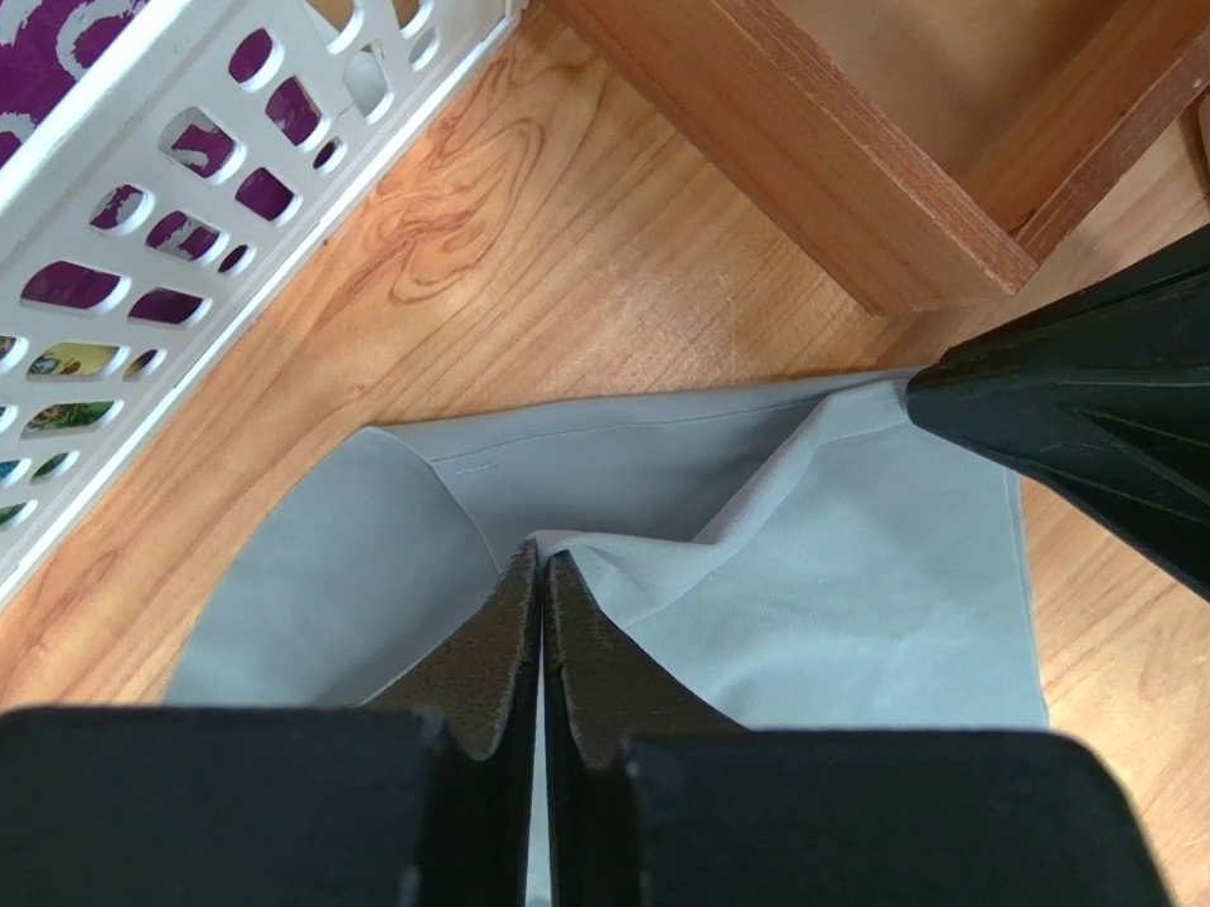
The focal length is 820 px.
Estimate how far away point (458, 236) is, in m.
0.17
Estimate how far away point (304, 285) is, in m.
0.17
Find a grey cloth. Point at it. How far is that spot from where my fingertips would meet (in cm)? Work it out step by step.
Where the fingertips would meet: pixel (543, 566), depth ~ 14.9 cm
Grey cloth: pixel (790, 537), depth ~ 17.5 cm
Forward = object depth - fingertip depth = 17.5 - 14.9 = 2.6 cm
Right of the fingertips ~ 5.3 cm
Down from the fingertips ~ -0.3 cm
Straight-line distance = sqrt(forward**2 + right**2 + down**2) = sqrt(2.6**2 + 5.3**2 + (-0.3)**2) = 5.9 cm
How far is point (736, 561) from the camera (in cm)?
17.6
